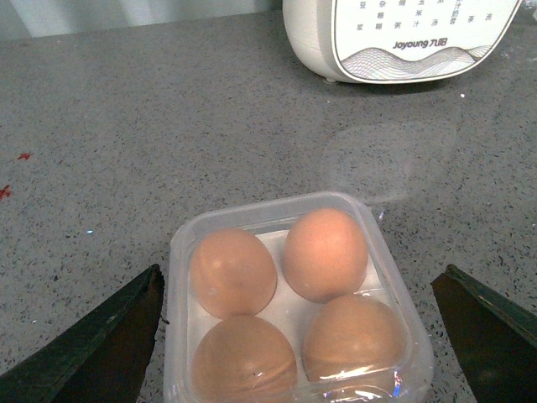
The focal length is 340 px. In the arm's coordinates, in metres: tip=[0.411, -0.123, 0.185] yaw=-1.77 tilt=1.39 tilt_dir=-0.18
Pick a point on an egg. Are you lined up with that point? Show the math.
Egg: pixel (325, 247)
Spot straight below the gripper: (299, 348)
Error right in the image ≈ 0.015 m
Error up in the image ≈ 0.039 m
Image right, in the arm's axes = (cos(yaw), sin(yaw)) = (cos(-1.77), sin(-1.77)) = (-0.198, -0.980)
Image up, in the arm's axes = (-sin(yaw), cos(yaw)) = (0.980, -0.198)
Move = error right · image right + error up · image up = 0.015 · (-0.198, -0.980) + 0.039 · (0.980, -0.198) = (0.035, -0.022) m
New position = tip + move = (0.411, -0.123) + (0.035, -0.022) = (0.446, -0.145) m
Distance to move = √(0.035² + (-0.022)²) = 0.041 m
Lined up (within 0.02 m)? 0.041 ≥ 0.02, so no
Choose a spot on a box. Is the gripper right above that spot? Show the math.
Box: pixel (250, 216)
Spot straight below the gripper: (299, 348)
Error right in the image ≈ -0.019 m
Error up in the image ≈ 0.054 m
Image right, in the arm's axes = (cos(yaw), sin(yaw)) = (cos(-1.77), sin(-1.77)) = (-0.198, -0.980)
Image up, in the arm's axes = (-sin(yaw), cos(yaw)) = (0.980, -0.198)
Move = error right · image right + error up · image up = -0.019 · (-0.198, -0.980) + 0.054 · (0.980, -0.198) = (0.057, 0.008) m
New position = tip + move = (0.411, -0.123) + (0.057, 0.008) = (0.468, -0.115) m
Distance to move = √(0.057² + 0.008²) = 0.058 m
Lined up (within 0.02 m)? 0.058 ≥ 0.02, so no
